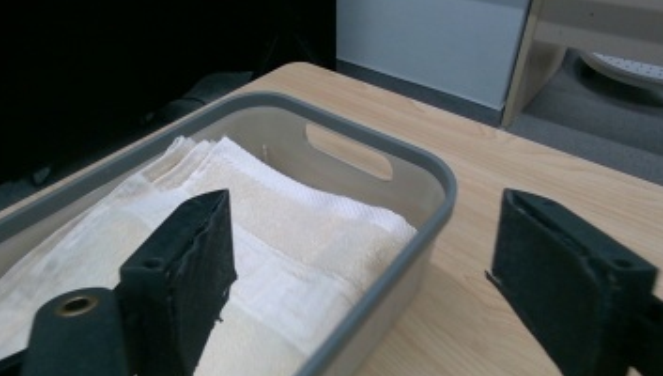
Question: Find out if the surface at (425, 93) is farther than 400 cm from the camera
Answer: No

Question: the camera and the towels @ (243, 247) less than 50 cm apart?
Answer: Yes

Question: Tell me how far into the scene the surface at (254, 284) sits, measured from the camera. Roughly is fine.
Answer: 23 cm or so.

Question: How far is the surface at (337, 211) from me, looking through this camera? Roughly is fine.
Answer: 25 cm or so.

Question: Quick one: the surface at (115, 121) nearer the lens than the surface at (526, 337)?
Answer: No

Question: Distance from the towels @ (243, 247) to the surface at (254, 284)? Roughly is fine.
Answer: I get 3 cm.

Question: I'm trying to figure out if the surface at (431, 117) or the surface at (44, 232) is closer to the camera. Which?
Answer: Pretty sure it's the surface at (44, 232).

